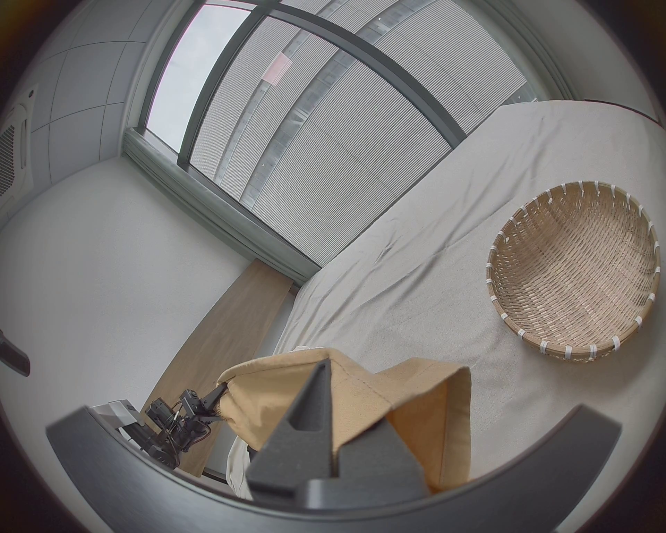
Q: What's the z-distance of point (317, 141) from the camera? Tell me briefly.
A: Looks like 40.4 inches.
Q: Which lies at a shorter distance from the camera: point (202, 234) or point (208, 341)? Answer in a sentence.
A: Point (208, 341) is closer to the camera.
Q: I'm trying to figure out if point (357, 209) or point (414, 218) is closer to the camera. Which? Tell me briefly.
A: Going with point (414, 218).
Q: What's the front-to-back distance from point (450, 290) to point (333, 169), relative to the camera? Answer in a sentence.
A: It's 30.0 inches deeper.
Q: Estimate how far point (333, 169) lies from point (450, 290) in the physical scene. Tell me briefly.
A: ~41.8 inches
